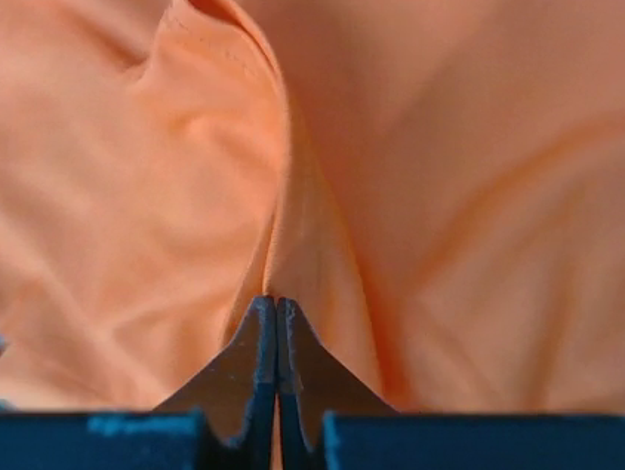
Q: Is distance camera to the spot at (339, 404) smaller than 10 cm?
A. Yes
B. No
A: A
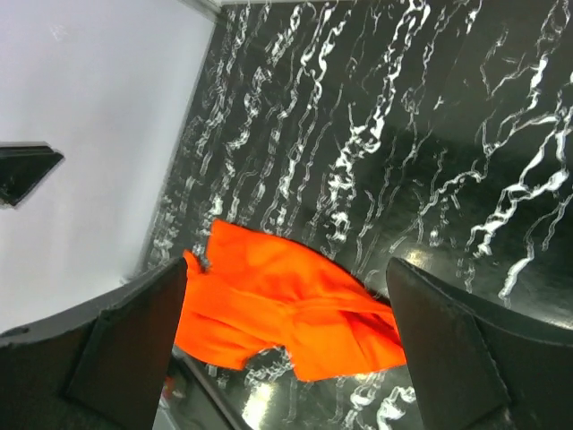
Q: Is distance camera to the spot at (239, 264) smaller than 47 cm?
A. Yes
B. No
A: B
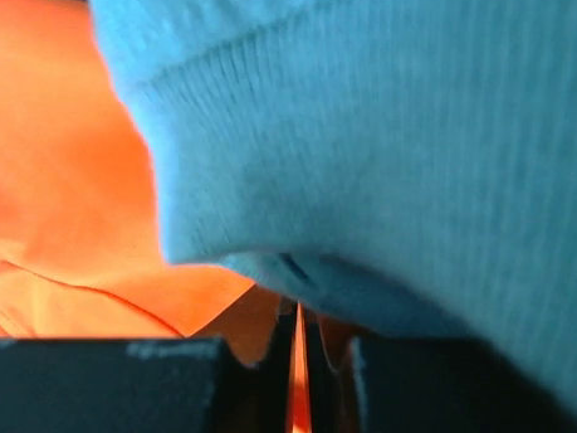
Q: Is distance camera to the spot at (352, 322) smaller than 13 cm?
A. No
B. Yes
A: B
